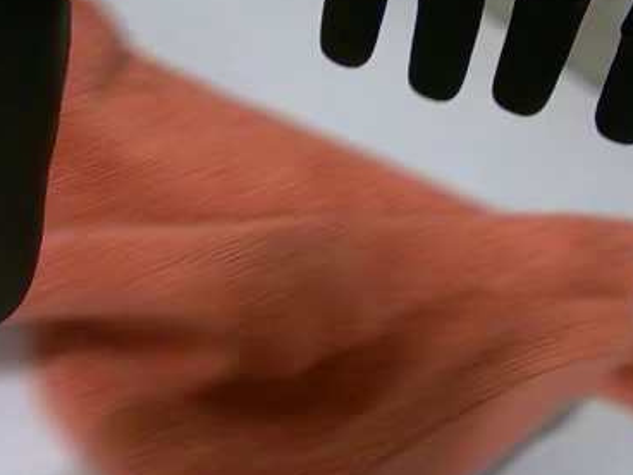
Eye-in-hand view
depth of the point at [542, 437] relative to the point at [181, 374], how much more
Give it in cm. Round it. Leave out the unit.
4
What depth would a depth sensor at the camera report for the point at [308, 6]? Give it in cm. Round it. Leave out the unit.
51
I'm checking: the point at [348, 376] further than 57 cm from the camera?
no
Estimate the camera's range to the point at [6, 338]. Give it in cm. Round it. Leave out the unit.
22
What's the camera depth reading for the point at [124, 193]? Give it in cm. Round it. Leave out the unit.
28
